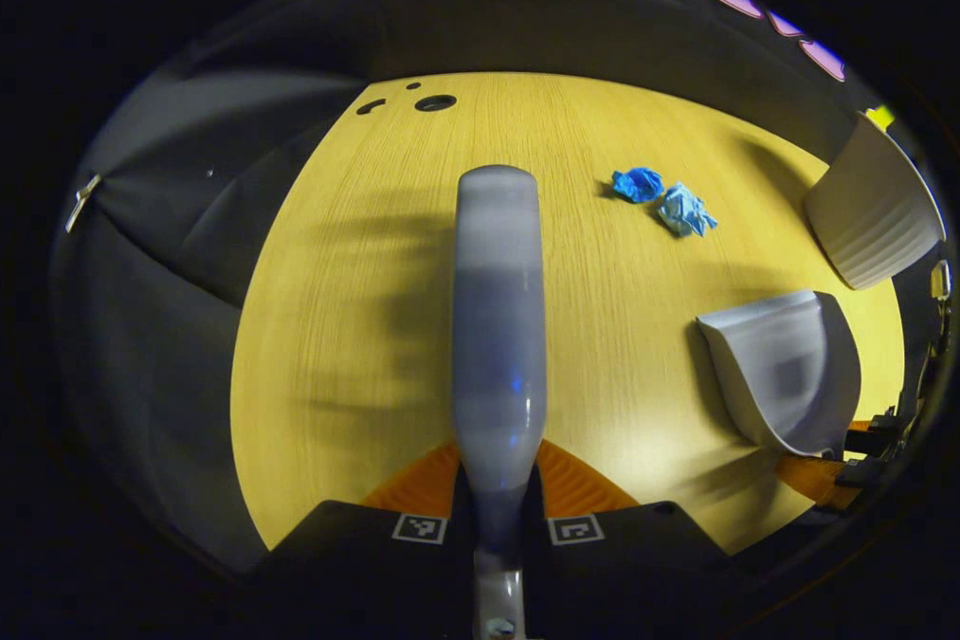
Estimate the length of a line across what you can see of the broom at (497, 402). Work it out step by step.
Physical size ≈ 3.4 cm
Edges: (452, 402), (546, 402)
Size in pixels = 546 − 452 = 94 px
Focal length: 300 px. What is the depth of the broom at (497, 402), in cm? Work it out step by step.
Distance from the camera = focal length × physical size / size in pixels = 300 × 3.4 / 94 = 10.9 cm
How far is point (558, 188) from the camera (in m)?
0.25
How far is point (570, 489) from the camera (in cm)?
8.6
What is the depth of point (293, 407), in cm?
17.5
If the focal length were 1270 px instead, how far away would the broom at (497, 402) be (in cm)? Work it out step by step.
Distance from the camera = focal length × physical size / size in pixels = 1270 × 3.4 / 94 = 45.9 cm
